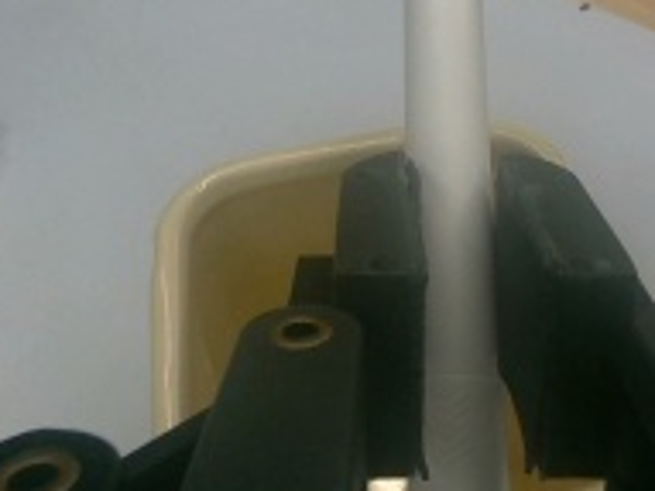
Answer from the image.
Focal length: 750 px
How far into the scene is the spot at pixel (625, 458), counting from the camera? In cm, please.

7.7 centimeters.

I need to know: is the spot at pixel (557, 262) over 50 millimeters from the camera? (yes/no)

Yes.

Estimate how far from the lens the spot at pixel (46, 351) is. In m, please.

0.253 meters.

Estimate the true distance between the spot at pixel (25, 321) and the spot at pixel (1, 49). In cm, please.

14.3 centimeters.

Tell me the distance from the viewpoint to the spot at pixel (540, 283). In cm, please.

7.9 centimeters.

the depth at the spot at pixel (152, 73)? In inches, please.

12.8 inches.

